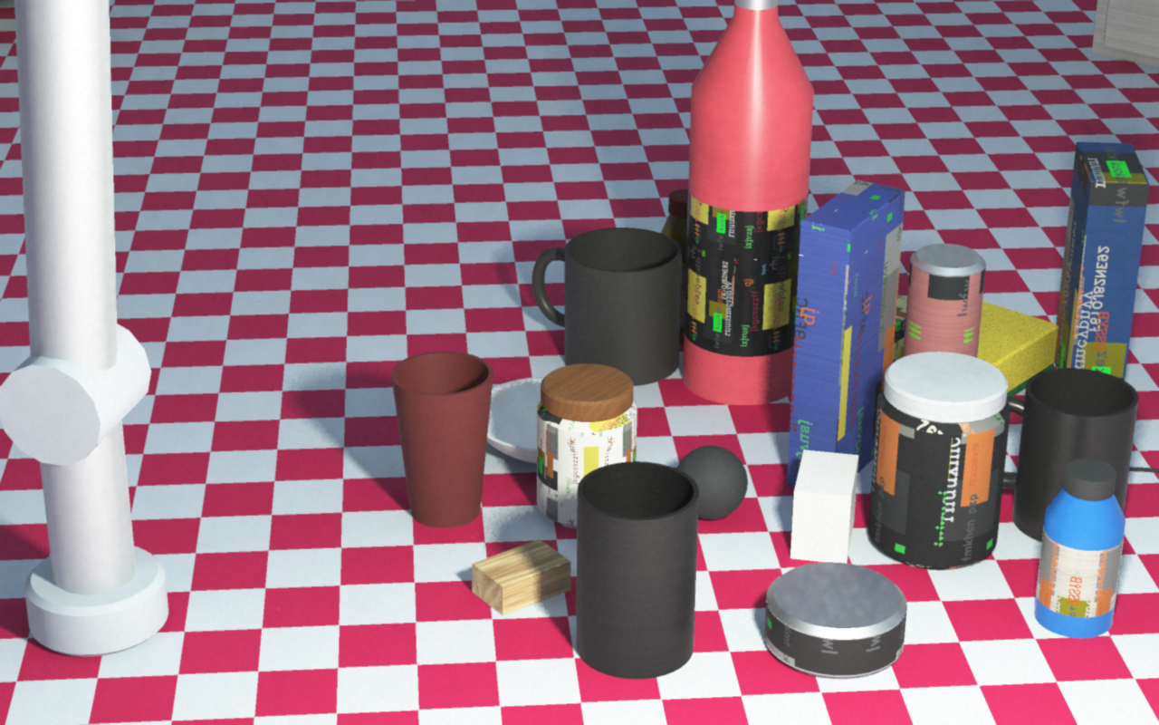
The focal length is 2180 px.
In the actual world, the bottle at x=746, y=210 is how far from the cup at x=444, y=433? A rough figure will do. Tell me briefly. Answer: Straight line: 0.3 m.
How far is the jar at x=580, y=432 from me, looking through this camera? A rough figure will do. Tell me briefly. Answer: I'd estimate 1.4 m.
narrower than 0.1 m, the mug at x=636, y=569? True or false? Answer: True.
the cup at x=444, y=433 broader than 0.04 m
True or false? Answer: True.
